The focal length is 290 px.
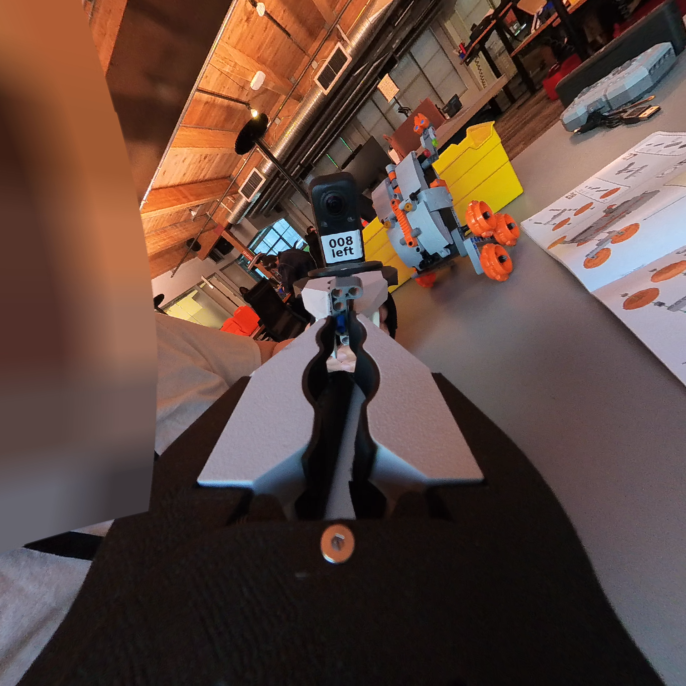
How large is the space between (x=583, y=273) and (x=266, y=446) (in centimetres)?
24.3

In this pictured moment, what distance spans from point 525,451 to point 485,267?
0.18 metres

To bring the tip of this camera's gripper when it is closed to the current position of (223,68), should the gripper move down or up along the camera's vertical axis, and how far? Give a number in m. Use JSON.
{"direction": "up", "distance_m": 3.363}

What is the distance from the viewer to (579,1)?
2190mm

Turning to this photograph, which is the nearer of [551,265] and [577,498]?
[577,498]

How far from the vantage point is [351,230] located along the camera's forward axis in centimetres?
28.3

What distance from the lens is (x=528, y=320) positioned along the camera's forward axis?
22.7 cm

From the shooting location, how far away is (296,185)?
270.0 centimetres

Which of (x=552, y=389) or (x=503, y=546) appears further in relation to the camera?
(x=552, y=389)

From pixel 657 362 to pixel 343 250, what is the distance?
242 millimetres

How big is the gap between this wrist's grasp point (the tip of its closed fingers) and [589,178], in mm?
340

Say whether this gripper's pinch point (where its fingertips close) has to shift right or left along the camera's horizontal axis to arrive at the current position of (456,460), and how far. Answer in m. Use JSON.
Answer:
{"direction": "right", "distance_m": 0.028}

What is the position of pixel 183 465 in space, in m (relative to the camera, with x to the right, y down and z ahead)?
(-0.037, 0.029, 0.067)

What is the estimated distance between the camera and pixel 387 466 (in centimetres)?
6.8

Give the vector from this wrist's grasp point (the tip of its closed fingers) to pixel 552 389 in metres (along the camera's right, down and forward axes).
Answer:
(0.127, 0.041, 0.019)

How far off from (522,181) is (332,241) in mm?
353

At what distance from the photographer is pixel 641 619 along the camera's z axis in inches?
3.72

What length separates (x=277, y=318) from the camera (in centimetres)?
278.4

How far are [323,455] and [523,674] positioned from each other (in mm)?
258

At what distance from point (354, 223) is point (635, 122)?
0.33 meters

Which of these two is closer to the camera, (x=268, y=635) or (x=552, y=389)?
(x=268, y=635)

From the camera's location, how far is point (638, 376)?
0.14 meters

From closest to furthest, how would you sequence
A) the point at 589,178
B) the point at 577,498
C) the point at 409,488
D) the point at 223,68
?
1. the point at 409,488
2. the point at 577,498
3. the point at 589,178
4. the point at 223,68

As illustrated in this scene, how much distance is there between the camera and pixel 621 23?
2310 mm

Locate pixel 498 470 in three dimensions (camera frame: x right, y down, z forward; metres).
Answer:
(0.036, 0.029, 0.066)

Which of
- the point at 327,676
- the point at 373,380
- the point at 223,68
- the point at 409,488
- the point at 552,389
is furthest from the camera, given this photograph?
the point at 223,68

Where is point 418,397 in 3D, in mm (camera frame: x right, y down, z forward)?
(23, 16, 86)
